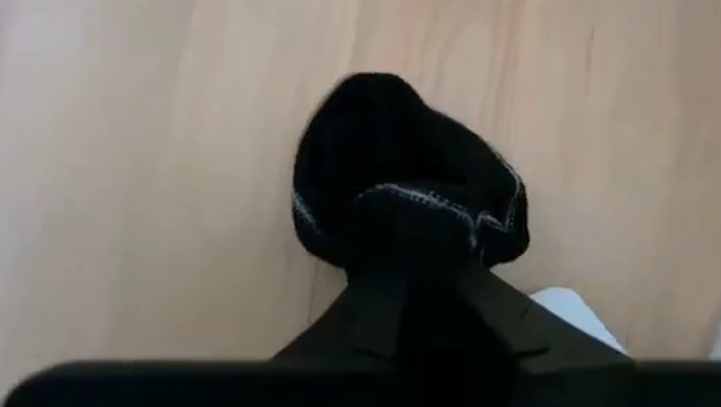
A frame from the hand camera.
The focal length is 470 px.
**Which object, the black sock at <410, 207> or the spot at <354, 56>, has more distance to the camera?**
spot at <354, 56>

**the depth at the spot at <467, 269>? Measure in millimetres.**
90

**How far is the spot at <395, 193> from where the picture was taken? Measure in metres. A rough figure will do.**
0.10

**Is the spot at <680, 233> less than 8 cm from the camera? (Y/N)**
N.

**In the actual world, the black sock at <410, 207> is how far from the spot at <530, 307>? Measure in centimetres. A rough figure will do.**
3

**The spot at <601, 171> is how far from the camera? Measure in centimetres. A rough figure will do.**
13

